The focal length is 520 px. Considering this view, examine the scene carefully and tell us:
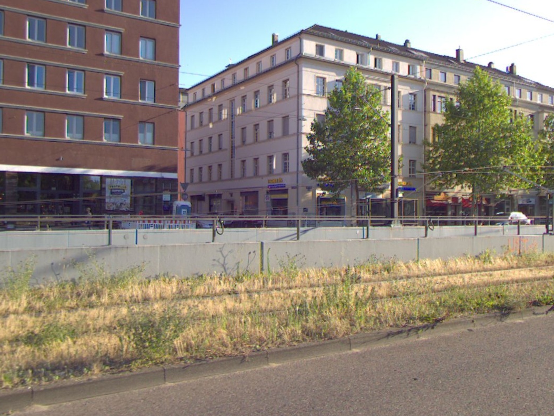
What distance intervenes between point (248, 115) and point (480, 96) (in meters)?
22.9

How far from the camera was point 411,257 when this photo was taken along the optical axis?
42.0 feet

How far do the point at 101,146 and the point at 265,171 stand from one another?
18.6 metres

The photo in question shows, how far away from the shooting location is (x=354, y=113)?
42770 mm

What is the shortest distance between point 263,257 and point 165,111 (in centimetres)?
3173

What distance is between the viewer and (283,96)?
161 feet

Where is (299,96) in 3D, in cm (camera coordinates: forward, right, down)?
(4692, 203, -976)

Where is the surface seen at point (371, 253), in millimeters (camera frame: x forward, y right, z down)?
(11689, 2125, 981)

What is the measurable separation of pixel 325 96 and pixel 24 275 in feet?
142

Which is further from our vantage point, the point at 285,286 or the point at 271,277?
the point at 271,277

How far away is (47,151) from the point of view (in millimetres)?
35292

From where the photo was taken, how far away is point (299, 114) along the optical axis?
47.0 m

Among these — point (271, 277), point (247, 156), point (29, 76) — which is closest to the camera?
point (271, 277)

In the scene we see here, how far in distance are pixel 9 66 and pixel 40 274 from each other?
31.0 m

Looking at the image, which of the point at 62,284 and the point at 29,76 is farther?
the point at 29,76

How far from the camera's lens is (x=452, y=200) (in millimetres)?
58719

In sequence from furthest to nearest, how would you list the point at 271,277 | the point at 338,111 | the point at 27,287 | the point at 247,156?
the point at 247,156
the point at 338,111
the point at 271,277
the point at 27,287

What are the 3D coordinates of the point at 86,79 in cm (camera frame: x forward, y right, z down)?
(3660, -1363, -885)

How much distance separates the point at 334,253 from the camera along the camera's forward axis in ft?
37.7

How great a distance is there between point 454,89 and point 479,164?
26.7ft

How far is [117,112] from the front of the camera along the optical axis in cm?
3780

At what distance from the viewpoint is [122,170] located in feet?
125

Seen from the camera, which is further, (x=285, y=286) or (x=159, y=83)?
(x=159, y=83)
